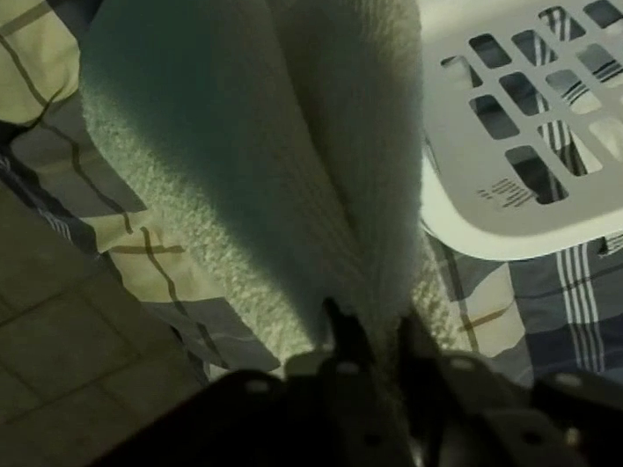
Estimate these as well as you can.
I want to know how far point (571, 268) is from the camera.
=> 78.6 cm
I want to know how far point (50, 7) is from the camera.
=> 50.4 cm
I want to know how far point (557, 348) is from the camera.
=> 84.0 cm
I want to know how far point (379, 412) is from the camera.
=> 10.7 cm
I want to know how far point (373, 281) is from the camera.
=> 15.5 cm
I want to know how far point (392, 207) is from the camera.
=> 16.1 cm
